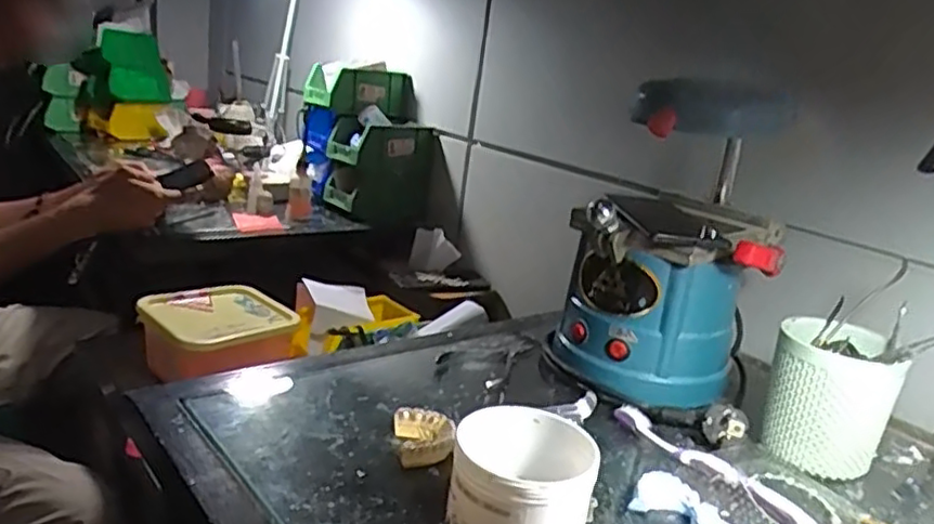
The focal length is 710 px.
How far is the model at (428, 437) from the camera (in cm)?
55.3
